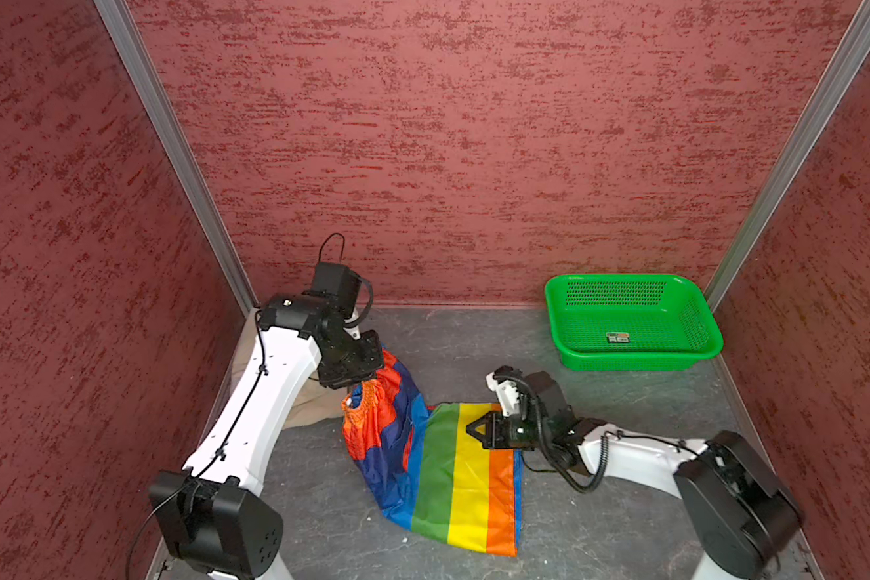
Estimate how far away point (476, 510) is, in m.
0.867
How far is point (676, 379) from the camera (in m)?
1.110
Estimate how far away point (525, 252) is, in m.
1.138
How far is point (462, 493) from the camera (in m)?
0.893
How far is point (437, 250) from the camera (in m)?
1.133
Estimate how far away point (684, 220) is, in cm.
107.5
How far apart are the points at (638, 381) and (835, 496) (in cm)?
40.6
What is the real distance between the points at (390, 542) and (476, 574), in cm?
16.3
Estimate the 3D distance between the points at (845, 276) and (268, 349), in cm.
95.2
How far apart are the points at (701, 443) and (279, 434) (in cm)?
47.2
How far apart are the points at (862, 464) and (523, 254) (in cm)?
75.3
